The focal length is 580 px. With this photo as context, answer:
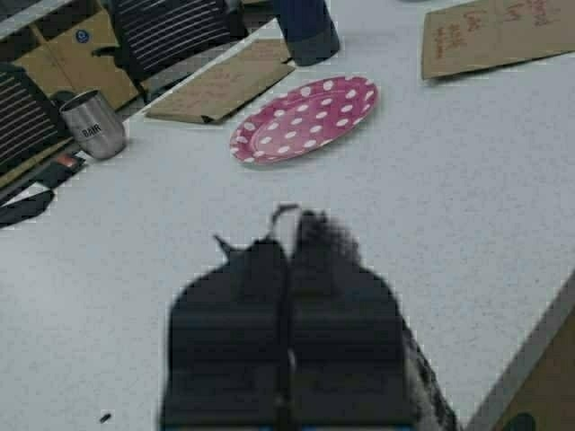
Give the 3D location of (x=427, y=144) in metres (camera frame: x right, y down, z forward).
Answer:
(0.121, -0.063, 0.623)

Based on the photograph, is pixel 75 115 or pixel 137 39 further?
pixel 137 39

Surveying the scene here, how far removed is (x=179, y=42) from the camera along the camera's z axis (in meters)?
1.925

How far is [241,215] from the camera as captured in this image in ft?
2.121

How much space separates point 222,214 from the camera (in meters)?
0.665

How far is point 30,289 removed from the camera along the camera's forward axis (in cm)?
69.9

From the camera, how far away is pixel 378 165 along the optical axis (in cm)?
62.2

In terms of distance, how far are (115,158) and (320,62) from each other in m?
0.371

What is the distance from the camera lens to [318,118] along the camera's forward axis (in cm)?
76.3

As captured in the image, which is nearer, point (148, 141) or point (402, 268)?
point (402, 268)

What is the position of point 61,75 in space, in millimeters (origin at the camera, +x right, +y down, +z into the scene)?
(-1623, -817, 3702)

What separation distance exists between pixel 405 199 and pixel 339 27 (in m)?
0.592

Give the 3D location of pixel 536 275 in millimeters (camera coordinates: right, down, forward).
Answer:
(163, 53, 424)

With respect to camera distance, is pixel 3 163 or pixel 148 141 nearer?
pixel 148 141

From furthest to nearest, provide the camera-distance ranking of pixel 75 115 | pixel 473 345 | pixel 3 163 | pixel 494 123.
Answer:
pixel 3 163
pixel 75 115
pixel 494 123
pixel 473 345

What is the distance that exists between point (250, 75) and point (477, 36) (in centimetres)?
39.9

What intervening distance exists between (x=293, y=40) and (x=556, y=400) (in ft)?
2.175

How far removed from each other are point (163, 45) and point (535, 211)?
5.570 ft

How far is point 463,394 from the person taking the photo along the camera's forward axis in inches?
14.54

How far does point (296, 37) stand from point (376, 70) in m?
0.170

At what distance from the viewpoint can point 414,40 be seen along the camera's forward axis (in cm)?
86.8

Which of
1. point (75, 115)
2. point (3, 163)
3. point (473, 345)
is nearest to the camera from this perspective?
point (473, 345)

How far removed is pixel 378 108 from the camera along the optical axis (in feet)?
2.406
